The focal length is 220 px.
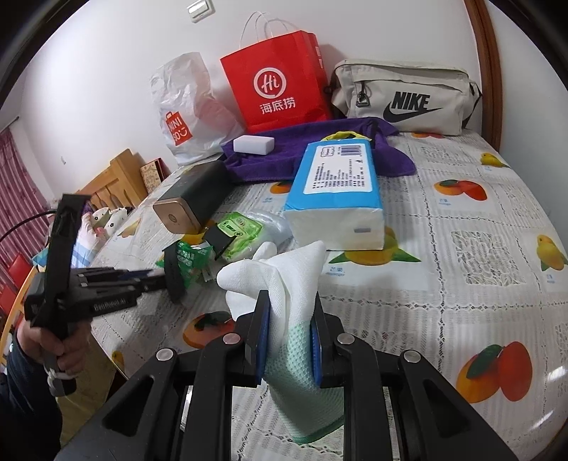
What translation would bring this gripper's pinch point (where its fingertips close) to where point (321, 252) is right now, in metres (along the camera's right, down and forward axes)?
(0.019, -0.030, 0.004)

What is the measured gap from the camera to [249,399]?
5.24 inches

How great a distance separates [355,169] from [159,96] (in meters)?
0.58

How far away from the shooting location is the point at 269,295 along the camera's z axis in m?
0.11

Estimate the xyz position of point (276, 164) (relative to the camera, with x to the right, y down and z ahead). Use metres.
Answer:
(-0.020, -0.121, 0.329)

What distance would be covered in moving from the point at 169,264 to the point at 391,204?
0.27 m

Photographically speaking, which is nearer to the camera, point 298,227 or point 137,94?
point 298,227

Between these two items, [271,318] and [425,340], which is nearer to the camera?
[271,318]

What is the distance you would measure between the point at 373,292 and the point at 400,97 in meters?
0.43

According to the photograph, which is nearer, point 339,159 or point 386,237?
point 386,237

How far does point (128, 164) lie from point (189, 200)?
0.90m

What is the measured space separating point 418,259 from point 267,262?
145 mm

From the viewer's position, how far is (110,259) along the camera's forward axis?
0.34 m

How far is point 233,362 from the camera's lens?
0.220ft

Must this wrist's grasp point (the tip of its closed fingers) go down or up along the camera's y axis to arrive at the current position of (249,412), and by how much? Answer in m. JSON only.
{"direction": "down", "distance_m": 0.092}

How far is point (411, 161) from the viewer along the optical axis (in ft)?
0.95

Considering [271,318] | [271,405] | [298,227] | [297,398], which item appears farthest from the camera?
[298,227]

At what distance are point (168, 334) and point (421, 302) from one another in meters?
0.24

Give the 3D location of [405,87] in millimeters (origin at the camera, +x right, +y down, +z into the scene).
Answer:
(251, -329, 334)

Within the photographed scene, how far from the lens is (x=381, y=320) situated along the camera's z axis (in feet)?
0.50

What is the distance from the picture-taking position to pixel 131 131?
2.483 feet

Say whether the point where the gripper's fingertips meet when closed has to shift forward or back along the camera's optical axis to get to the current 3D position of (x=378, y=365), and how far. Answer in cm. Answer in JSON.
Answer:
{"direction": "back", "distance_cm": 6.5}

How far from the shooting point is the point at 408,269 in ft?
0.58

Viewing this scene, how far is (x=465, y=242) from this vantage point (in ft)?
0.57

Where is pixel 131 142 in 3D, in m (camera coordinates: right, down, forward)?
(-0.789, -0.497, 0.804)

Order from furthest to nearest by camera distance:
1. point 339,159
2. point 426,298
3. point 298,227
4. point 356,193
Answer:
point 339,159 → point 298,227 → point 356,193 → point 426,298

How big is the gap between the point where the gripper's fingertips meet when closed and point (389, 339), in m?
0.09
